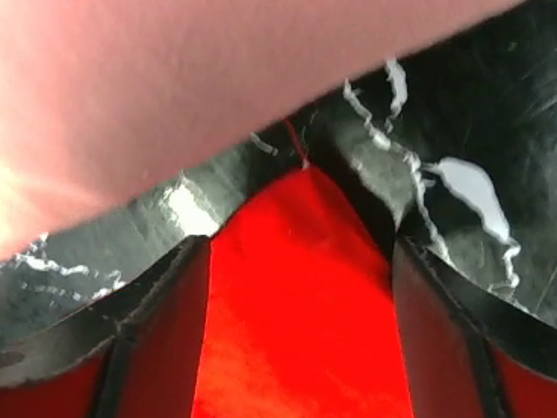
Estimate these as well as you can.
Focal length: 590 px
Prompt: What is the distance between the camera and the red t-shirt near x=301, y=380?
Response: 17.8 centimetres

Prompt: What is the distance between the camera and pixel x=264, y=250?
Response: 15.7 centimetres

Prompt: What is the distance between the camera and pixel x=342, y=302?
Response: 15.9 centimetres

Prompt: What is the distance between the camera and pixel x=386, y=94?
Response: 13.2 centimetres

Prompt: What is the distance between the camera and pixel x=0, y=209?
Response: 9.1 centimetres

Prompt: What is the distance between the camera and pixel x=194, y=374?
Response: 12.2 centimetres

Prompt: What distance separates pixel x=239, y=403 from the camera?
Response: 19.0 centimetres

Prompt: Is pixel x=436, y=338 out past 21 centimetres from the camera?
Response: no

